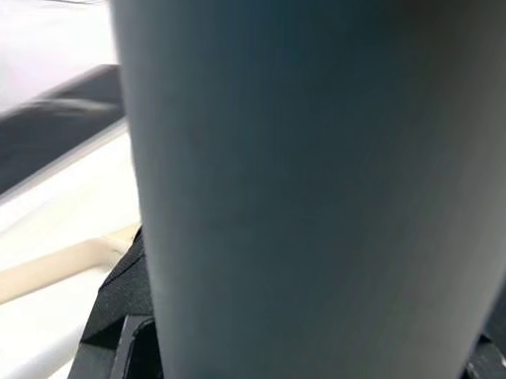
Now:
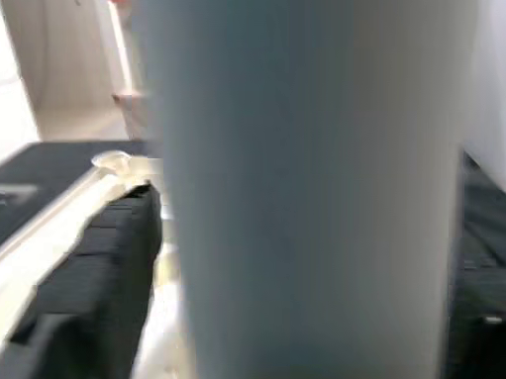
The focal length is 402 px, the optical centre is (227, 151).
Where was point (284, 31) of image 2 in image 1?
out of view
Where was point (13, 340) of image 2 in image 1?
on the gripper
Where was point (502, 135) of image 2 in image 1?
out of view
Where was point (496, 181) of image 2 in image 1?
out of view
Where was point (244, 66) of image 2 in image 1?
out of view
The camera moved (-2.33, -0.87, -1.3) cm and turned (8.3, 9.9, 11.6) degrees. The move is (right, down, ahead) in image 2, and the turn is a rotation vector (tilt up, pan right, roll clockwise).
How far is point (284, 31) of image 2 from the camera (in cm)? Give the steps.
Match in image 1: out of view, so can't triangulate
Depth by eye ≈ 4.6 cm
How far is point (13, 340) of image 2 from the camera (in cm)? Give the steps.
Match in image 1: it moves with the camera, so can't triangulate
Depth by eye ≈ 6.0 cm
